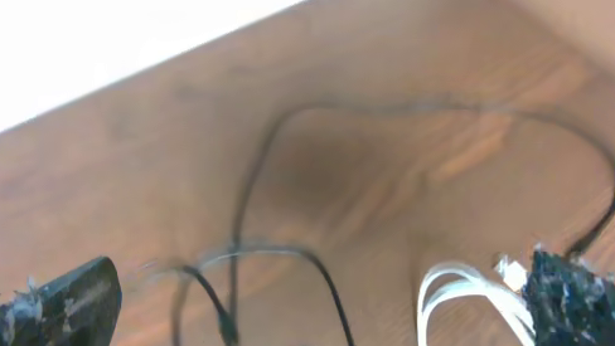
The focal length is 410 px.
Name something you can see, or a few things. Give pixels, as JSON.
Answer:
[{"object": "short white cable", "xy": [459, 305]}]

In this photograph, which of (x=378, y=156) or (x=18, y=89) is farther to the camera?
(x=18, y=89)

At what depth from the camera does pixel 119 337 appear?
382mm

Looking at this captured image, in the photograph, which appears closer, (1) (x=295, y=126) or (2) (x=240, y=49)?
(1) (x=295, y=126)

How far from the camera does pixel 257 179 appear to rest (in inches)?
17.67

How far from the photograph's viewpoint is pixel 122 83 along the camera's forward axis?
0.543 metres

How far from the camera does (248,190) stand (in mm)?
444

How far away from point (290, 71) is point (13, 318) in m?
0.479

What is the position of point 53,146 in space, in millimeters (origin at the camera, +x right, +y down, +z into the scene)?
(-311, -33, 503)

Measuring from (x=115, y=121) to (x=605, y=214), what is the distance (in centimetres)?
55.2

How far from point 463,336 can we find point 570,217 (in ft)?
0.525

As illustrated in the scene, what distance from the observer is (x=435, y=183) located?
0.423 metres

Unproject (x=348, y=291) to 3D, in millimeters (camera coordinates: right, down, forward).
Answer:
(38, 108, 380)

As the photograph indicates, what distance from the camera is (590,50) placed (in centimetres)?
48.5

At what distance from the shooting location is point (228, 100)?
0.510 meters

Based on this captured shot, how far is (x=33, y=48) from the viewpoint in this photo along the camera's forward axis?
0.455 metres

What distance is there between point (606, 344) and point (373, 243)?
331mm

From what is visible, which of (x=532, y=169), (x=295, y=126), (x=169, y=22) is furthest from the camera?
(x=169, y=22)
